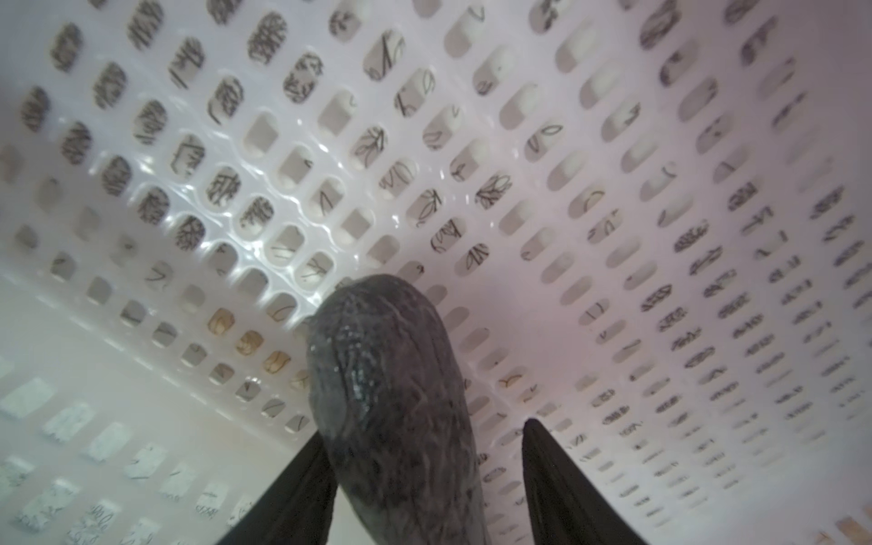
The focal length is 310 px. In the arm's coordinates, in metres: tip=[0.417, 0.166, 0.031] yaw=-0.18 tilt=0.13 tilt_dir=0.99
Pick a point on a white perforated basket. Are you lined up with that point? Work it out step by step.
White perforated basket: at (601, 167)
Where the gripper would land: (428, 439)
Error right in the image ≈ 0.045 m
Error up in the image ≈ 0.075 m
Image right, in the arm's axes = (cos(yaw), sin(yaw)) = (cos(-0.18), sin(-0.18)) = (0.984, -0.179)
Image up, in the arm's axes = (-sin(yaw), cos(yaw)) = (0.179, 0.984)
Move = error right × image right + error up × image up = 0.045 × (0.984, -0.179) + 0.075 × (0.179, 0.984) = (0.058, 0.066) m
Target = tip + move = (0.417, 0.166) + (0.058, 0.066) = (0.475, 0.232) m
Distance to move = √(0.058² + 0.066²) = 0.088 m
Lined up (within 0.02 m)? 0.088 ≥ 0.02, so no
